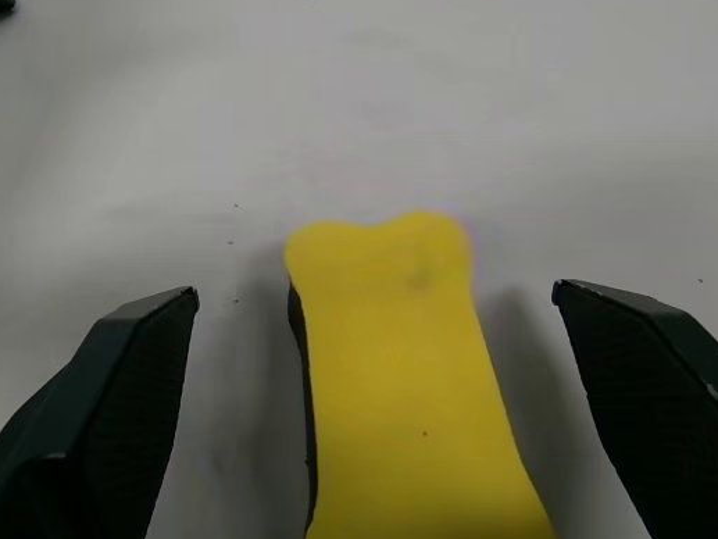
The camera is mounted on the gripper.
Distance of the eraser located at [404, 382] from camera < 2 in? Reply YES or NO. NO.
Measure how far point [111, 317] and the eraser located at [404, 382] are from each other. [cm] 4.8 cm.
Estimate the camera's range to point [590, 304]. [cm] 9.2 cm.
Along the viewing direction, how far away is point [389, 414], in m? 0.090 m.
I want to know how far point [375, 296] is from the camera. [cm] 10.0 cm.
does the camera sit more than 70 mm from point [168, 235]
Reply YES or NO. YES.
